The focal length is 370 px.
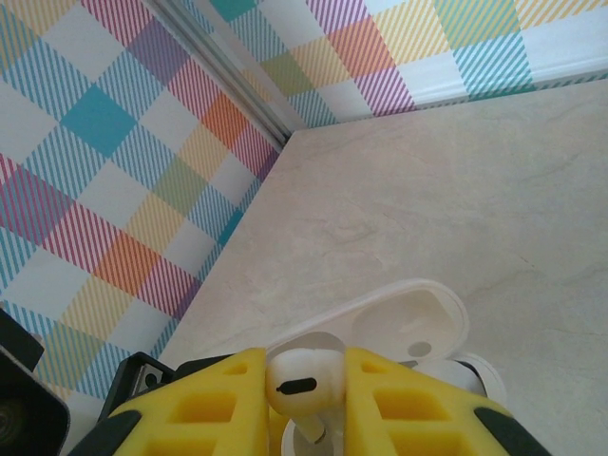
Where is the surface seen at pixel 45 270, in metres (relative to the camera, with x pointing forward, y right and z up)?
(0.574, -0.395, -0.064)

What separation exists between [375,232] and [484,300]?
0.580ft

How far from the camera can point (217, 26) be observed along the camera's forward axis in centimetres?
68.6

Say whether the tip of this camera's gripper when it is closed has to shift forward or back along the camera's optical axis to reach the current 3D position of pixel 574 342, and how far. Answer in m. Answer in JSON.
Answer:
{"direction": "forward", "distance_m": 0.221}

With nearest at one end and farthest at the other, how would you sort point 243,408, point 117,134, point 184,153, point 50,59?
1. point 243,408
2. point 50,59
3. point 117,134
4. point 184,153

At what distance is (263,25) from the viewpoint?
0.637 meters

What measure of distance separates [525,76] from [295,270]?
0.419 meters

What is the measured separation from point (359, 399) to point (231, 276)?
61.2 centimetres

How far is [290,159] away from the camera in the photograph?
77.6cm

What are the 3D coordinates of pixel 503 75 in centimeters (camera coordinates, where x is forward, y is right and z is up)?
(51.6, 28.4, 21.5)

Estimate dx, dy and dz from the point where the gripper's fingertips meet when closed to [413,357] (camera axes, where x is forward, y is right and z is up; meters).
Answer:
(0.003, 0.028, 0.002)

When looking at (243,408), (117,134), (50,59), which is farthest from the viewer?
(117,134)

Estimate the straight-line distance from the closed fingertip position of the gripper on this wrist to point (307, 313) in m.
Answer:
0.423

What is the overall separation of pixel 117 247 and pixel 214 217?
201mm

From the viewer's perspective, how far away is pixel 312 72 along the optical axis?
677 millimetres

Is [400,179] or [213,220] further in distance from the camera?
[213,220]

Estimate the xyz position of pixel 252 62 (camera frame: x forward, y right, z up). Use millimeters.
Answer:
(724, -92, 326)

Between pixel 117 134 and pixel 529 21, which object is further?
pixel 117 134

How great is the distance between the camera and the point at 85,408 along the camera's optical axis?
62.5cm

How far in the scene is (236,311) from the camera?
0.601 m

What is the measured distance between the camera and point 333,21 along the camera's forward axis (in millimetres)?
567

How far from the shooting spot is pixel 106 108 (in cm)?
62.4

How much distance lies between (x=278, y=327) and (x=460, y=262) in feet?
0.838

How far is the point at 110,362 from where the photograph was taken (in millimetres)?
650

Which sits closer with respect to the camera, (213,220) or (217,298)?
(217,298)

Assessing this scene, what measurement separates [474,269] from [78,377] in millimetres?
631

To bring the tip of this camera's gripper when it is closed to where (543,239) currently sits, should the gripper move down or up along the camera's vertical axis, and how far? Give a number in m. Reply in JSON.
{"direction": "up", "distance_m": 0.024}
